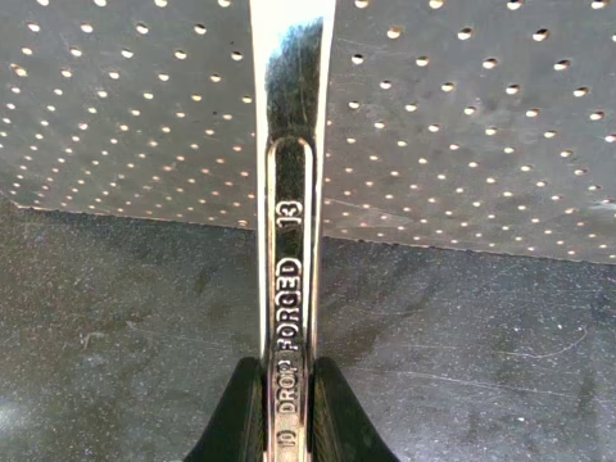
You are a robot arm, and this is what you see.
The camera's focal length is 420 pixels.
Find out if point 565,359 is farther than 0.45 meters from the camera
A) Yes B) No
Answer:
B
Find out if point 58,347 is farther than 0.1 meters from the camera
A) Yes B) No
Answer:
A
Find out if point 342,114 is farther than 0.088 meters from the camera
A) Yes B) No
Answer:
A
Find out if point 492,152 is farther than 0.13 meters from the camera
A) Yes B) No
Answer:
A
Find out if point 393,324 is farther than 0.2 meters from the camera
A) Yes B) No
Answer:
A
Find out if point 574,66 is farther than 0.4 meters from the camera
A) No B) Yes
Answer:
A
